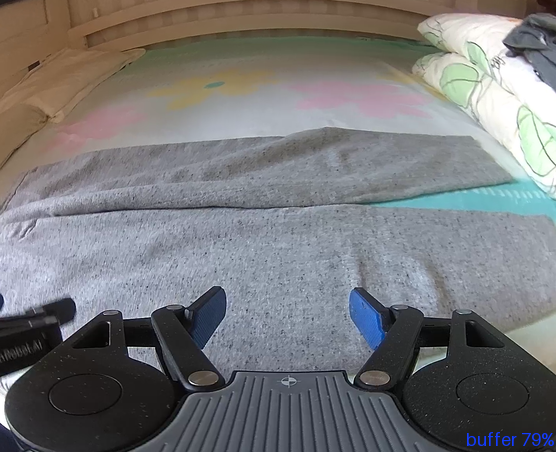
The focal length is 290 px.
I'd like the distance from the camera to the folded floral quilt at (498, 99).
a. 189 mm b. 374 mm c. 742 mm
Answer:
b
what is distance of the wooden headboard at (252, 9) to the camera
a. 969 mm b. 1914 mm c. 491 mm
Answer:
a
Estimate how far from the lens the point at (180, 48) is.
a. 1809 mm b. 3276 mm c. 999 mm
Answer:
c
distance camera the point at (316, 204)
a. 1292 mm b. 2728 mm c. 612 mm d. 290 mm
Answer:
d
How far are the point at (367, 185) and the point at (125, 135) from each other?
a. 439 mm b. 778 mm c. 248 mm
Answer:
a
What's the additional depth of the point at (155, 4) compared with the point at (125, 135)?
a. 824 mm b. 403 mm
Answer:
b
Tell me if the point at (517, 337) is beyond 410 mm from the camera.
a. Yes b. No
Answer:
b
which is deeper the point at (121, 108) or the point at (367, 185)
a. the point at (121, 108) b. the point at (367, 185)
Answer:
a
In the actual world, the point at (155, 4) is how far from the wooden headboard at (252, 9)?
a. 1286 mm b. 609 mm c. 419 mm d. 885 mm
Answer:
c
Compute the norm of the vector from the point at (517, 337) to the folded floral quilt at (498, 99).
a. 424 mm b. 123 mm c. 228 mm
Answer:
a
